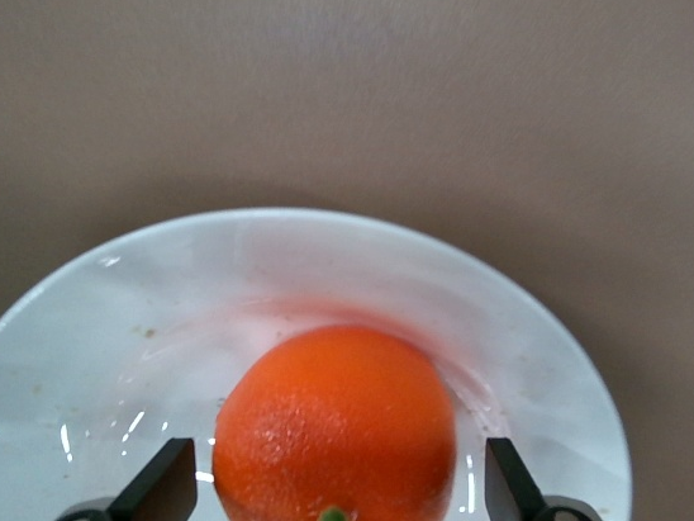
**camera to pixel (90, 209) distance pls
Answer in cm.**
about 16.9 centimetres

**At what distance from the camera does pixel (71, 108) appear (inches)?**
about 6.3 inches

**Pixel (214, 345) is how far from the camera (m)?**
about 0.173 metres

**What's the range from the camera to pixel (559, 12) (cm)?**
about 14.5 centimetres

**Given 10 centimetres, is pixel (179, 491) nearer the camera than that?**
no

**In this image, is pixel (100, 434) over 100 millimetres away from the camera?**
yes

